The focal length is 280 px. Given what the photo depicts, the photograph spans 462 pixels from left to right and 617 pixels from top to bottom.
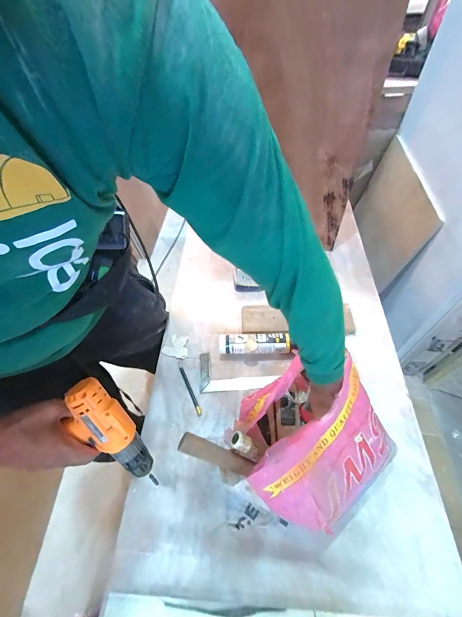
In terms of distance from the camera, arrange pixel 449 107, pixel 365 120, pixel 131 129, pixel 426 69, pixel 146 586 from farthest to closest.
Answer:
pixel 426 69 → pixel 449 107 → pixel 365 120 → pixel 146 586 → pixel 131 129

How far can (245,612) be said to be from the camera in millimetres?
444

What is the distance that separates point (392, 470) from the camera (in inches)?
21.93

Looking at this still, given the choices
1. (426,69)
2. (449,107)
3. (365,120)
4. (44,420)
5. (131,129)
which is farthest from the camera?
(426,69)

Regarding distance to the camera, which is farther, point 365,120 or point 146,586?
point 365,120

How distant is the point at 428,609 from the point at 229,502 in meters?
0.332

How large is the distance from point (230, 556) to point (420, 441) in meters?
0.430

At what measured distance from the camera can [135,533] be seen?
52.7cm

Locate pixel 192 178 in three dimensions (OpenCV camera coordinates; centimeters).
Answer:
(-2.8, -9.5, 20.8)

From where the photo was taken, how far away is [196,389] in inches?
26.89

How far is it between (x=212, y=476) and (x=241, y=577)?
0.158 m

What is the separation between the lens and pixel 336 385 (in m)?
0.489

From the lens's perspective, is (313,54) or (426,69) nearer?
(313,54)

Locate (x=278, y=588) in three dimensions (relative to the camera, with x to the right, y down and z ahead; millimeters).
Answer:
(78, 459, 465)

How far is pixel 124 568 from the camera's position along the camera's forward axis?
1.624ft

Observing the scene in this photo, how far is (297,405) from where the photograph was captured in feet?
1.920

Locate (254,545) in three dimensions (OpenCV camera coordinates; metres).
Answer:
(0.042, 0.419, 0.503)

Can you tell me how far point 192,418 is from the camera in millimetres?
640

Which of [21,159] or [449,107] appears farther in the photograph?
[449,107]

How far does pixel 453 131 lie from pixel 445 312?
553mm

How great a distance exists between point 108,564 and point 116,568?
1.898 feet

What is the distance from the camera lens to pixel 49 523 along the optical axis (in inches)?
38.61

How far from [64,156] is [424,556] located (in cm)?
72.9
